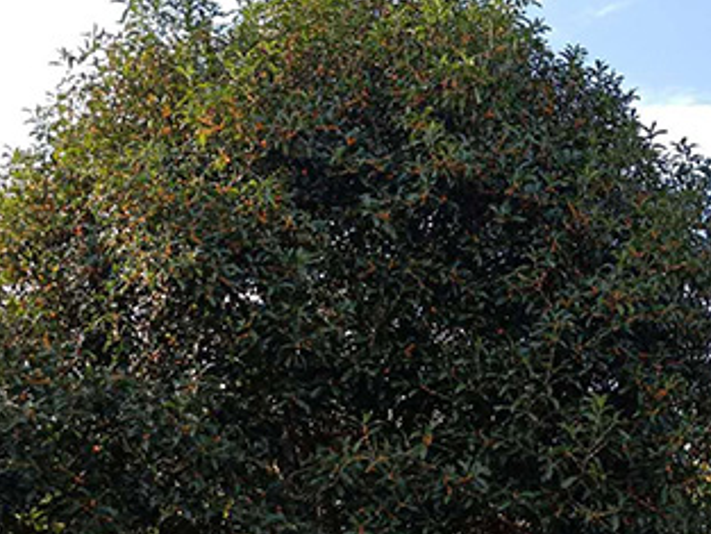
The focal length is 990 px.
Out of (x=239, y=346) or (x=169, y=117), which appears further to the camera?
(x=169, y=117)

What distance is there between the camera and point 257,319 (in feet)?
39.5

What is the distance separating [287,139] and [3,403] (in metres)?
4.79

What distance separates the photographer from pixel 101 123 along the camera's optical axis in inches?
616

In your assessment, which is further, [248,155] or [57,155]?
[57,155]

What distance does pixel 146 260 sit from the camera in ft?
40.1

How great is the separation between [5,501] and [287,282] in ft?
14.1

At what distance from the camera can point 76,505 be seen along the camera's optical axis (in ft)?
38.8

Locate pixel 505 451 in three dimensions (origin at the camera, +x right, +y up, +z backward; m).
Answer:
(1.83, -2.24, -11.90)

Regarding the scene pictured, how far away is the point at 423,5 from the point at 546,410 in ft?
20.6

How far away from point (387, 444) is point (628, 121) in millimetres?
6397

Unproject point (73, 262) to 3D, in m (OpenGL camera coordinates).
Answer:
(-4.05, 0.04, -14.69)

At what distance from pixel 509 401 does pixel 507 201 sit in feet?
8.29

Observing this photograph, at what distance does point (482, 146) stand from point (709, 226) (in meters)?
3.56

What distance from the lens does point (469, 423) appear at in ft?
41.0

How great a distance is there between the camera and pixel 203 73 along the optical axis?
14725 mm

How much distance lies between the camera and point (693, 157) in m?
15.0

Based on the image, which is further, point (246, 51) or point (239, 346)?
point (246, 51)

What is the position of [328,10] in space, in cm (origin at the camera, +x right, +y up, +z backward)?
(-37, 365, -1471)

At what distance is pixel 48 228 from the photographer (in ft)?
51.1

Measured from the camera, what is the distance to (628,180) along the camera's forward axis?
45.2ft
